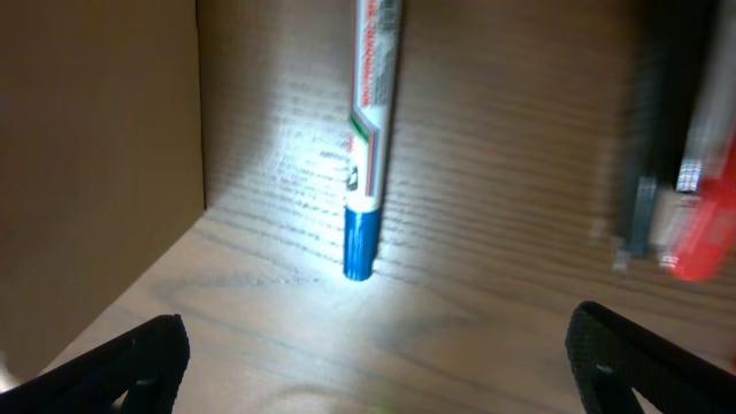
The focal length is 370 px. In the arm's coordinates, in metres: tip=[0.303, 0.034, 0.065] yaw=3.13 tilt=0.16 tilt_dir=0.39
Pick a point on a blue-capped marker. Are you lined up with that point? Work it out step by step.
Blue-capped marker: at (361, 246)
Where the gripper would land: (392, 201)
Offset right in the picture ≈ -0.012 m
Offset up in the picture ≈ -0.016 m
Picture right, in the arm's axes = (cos(yaw), sin(yaw)) = (cos(3.13), sin(3.13)) = (-1.000, 0.012)
Picture up, in the arm's axes = (-sin(yaw), cos(yaw)) = (-0.012, -1.000)
Move = offset right × picture right + offset up × picture up = -0.012 × (-1.000, 0.012) + (-0.016) × (-0.012, -1.000) = (0.012, 0.016) m
Target = tip + move = (0.303, 0.034) + (0.012, 0.016) = (0.315, 0.050) m
Distance to move = √(0.012² + 0.016²) = 0.02000 m
Lined up (within 0.02 m)? 0.02000 ≥ 0.02, so no
